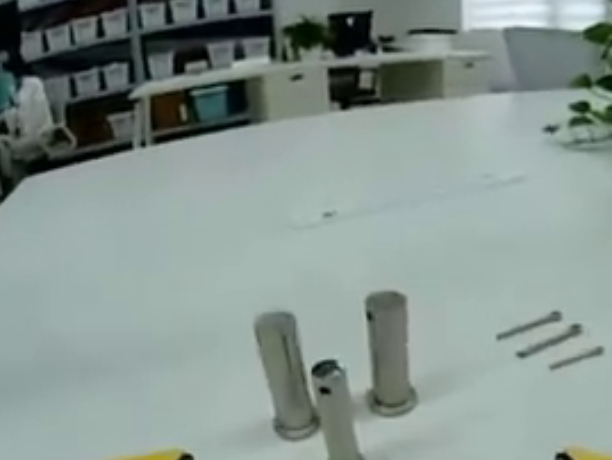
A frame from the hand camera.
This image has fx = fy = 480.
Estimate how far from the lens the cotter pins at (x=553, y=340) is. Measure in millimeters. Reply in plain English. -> Maybe 264 mm.
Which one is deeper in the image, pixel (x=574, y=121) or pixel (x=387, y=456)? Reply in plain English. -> That would be pixel (x=574, y=121).
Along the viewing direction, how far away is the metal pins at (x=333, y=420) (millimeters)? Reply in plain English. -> Estimated at 185 mm.
